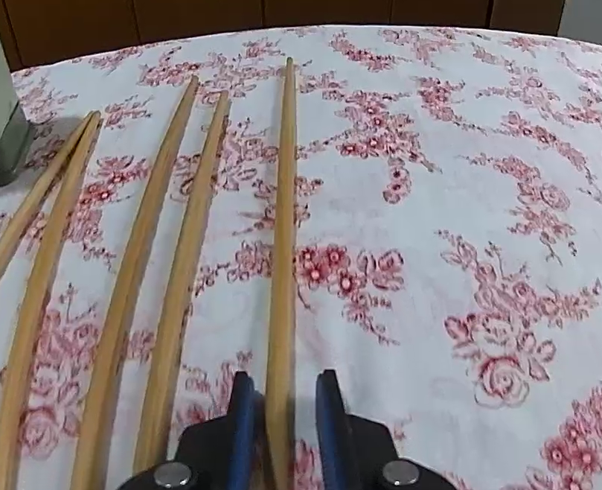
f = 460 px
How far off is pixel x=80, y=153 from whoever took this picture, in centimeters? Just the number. 19.9
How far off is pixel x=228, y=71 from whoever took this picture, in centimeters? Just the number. 26.6
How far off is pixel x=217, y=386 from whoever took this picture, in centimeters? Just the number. 12.7
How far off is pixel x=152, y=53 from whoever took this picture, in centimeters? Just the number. 28.8
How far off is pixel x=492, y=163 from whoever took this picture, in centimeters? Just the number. 20.8
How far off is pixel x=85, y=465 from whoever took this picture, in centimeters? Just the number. 10.5
